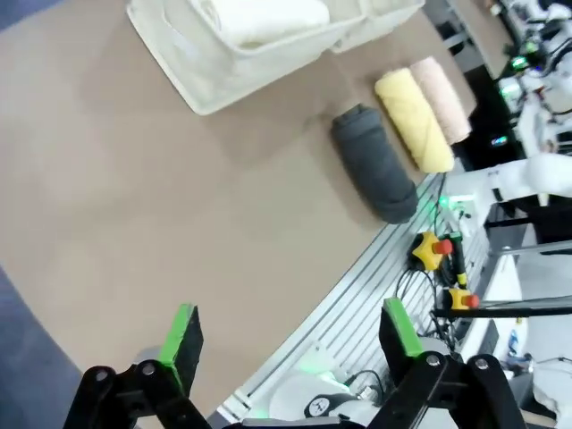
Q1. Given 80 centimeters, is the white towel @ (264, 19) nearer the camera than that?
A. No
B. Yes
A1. B

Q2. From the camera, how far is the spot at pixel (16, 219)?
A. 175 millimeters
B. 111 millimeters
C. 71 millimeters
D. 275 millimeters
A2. D

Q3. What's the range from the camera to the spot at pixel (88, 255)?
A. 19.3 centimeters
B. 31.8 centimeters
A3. B

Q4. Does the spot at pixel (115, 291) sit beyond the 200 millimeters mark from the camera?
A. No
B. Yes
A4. B

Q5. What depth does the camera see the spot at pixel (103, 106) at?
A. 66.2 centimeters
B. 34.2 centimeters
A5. B

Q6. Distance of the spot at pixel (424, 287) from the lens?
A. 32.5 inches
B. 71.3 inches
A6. A

